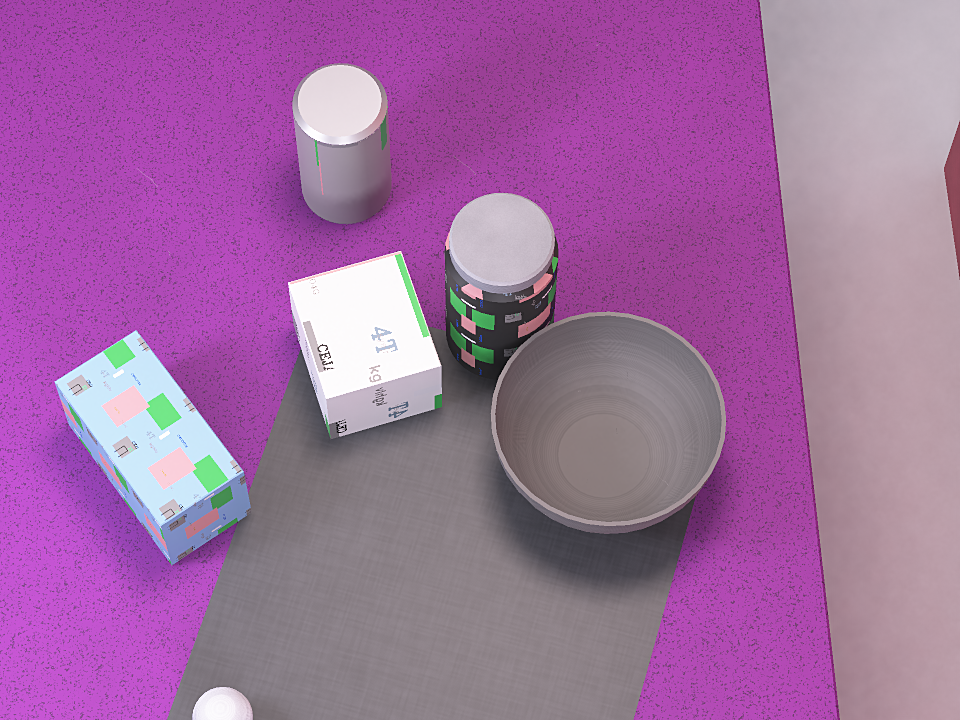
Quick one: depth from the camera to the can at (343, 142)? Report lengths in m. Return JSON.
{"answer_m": 1.78}
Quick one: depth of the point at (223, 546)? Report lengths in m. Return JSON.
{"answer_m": 1.78}
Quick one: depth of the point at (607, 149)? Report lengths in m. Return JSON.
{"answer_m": 1.92}
